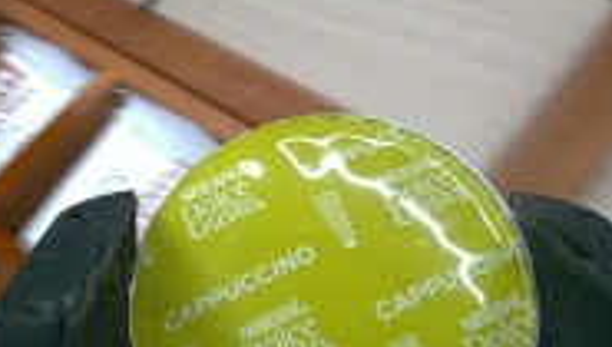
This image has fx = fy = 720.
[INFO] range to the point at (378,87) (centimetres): 26.1
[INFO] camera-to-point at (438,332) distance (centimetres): 8.4
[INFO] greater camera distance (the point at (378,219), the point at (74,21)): point at (74,21)
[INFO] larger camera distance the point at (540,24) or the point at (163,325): point at (540,24)
